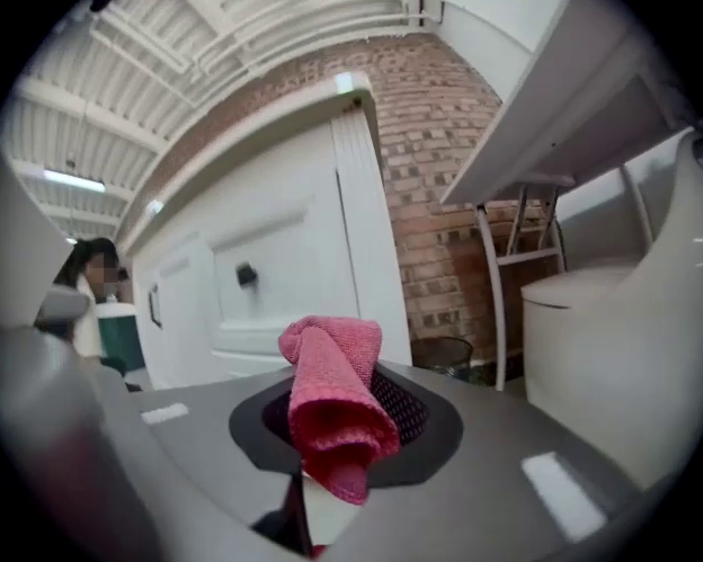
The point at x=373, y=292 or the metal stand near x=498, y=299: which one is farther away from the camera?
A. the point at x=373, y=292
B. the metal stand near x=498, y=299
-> B
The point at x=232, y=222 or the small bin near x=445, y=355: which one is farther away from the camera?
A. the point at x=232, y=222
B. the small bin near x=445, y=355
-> B
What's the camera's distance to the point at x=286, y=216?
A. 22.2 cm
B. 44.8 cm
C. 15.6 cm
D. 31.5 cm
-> A
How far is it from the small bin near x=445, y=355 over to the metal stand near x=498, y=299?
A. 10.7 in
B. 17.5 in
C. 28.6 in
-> A
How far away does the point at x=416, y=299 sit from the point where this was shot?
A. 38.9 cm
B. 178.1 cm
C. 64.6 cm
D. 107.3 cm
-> C
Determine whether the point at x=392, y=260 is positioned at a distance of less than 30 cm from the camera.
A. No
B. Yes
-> B
